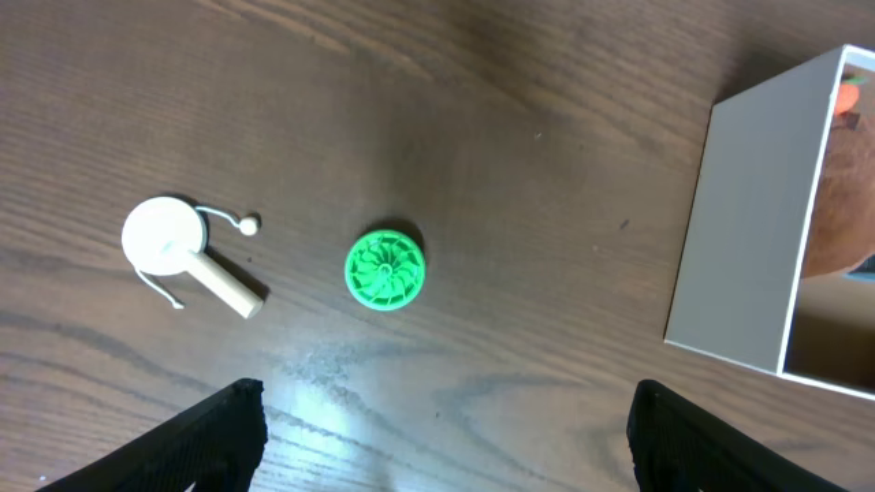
**Question:** Would the left-right distance between the wooden handle and the green round toy start shrinking if the wooden handle rolled toward the right of the picture?
A: yes
B: no
**Answer:** A

**Question:** Which of the green round toy or the wooden handle would a right-to-left scan of the image pass over second?
A: the green round toy
B: the wooden handle
**Answer:** B

